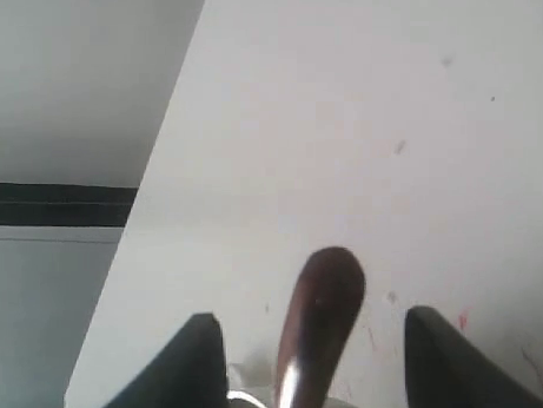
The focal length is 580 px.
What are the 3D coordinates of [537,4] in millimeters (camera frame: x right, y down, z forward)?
(78, -58, 168)

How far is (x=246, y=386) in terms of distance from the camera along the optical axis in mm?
316

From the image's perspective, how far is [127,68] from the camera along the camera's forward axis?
101.5cm

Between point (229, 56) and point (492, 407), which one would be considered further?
point (229, 56)

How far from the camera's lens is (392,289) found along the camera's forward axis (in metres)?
0.217

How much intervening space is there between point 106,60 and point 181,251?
62.9cm

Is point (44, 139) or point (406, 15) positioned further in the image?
point (44, 139)

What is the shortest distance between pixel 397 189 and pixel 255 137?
145mm

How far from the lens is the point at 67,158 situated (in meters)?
1.175

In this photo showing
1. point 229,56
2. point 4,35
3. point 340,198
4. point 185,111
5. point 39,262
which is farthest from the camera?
point 39,262

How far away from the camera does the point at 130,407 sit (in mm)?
86

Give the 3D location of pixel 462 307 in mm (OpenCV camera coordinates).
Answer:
(61, 33, 184)

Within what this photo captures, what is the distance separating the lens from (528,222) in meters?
0.164

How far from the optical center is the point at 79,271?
53.18 inches

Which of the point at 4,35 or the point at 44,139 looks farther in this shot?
the point at 44,139

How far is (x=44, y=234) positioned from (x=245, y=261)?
3.197 feet

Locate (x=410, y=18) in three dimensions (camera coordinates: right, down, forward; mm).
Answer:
(53, -71, 221)

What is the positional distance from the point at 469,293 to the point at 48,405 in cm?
215.5

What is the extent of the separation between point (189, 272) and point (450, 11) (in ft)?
0.991

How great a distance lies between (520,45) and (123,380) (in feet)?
1.909

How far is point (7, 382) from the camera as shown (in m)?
1.814

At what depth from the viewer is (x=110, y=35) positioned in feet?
3.133

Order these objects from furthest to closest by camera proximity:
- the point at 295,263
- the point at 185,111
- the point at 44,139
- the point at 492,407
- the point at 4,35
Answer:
the point at 44,139, the point at 4,35, the point at 185,111, the point at 295,263, the point at 492,407
